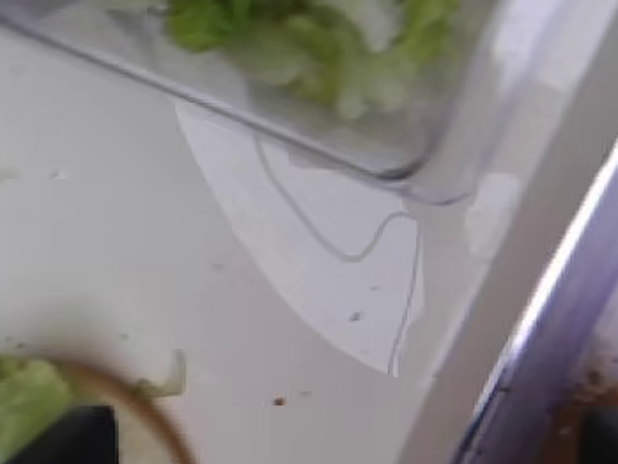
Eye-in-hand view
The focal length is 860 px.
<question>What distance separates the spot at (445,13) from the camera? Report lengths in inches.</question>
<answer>7.6 in.</answer>
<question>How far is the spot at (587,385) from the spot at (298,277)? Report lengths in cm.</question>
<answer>8.6 cm.</answer>
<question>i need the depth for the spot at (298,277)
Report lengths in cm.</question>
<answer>23.9 cm.</answer>
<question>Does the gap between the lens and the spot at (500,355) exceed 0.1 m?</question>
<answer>Yes.</answer>
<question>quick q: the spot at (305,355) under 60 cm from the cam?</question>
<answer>Yes.</answer>
